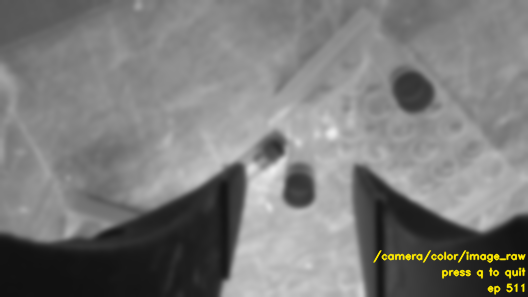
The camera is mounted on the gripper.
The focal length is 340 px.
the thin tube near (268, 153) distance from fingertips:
7 centimeters
